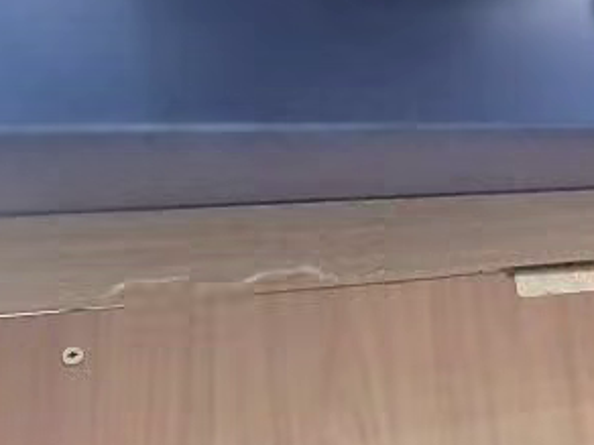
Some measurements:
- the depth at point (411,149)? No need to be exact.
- It's roughly 7 cm from the lens.
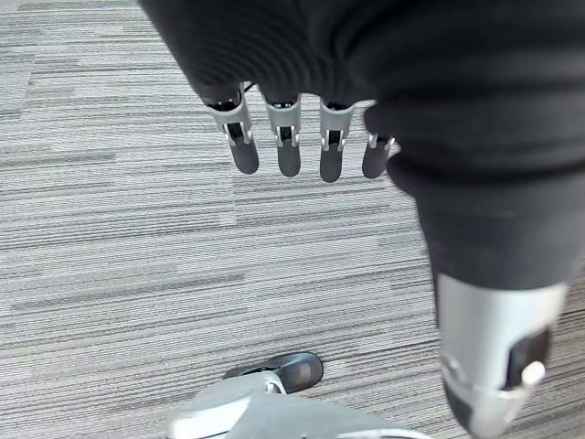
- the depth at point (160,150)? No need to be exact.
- It's roughly 58 cm from the lens.
